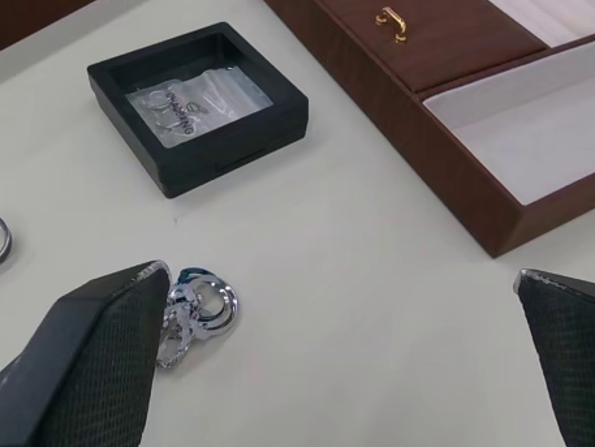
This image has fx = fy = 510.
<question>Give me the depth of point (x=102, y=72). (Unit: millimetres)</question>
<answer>~218 mm.</answer>
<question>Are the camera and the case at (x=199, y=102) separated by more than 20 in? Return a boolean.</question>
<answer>False</answer>
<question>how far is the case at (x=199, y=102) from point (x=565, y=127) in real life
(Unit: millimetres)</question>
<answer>~173 mm.</answer>
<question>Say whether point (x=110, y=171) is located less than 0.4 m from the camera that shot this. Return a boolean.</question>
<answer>True</answer>
